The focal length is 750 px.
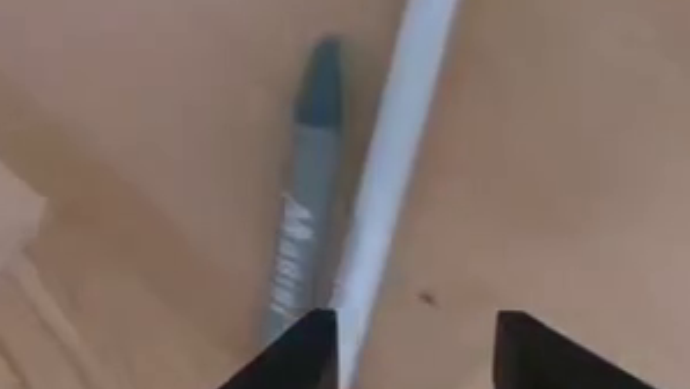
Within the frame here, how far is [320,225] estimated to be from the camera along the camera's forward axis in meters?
0.133

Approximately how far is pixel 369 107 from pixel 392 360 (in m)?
0.049

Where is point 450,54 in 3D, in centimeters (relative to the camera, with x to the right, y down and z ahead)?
(1.7, -2.2, 11.9)

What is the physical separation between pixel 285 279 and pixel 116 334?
3.8 centimetres

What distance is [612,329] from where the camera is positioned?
0.132m

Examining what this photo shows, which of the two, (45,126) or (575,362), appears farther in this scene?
(45,126)

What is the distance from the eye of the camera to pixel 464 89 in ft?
0.397

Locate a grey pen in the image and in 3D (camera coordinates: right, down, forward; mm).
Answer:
[297,230], at (-8, 6, 134)

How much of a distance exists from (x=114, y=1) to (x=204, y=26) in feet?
0.052

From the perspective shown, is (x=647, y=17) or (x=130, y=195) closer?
(x=647, y=17)

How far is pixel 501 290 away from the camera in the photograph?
0.133 metres

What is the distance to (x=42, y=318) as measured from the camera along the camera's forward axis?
0.151 metres

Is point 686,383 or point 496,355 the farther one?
point 686,383

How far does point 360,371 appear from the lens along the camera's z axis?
143mm

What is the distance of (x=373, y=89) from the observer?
12.3 centimetres

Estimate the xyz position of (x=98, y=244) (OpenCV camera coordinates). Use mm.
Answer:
(-47, 10, 142)

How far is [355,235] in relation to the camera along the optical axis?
13.2 centimetres

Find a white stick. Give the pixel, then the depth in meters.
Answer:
[415,65], 0.120 meters

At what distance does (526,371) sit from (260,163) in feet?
0.203
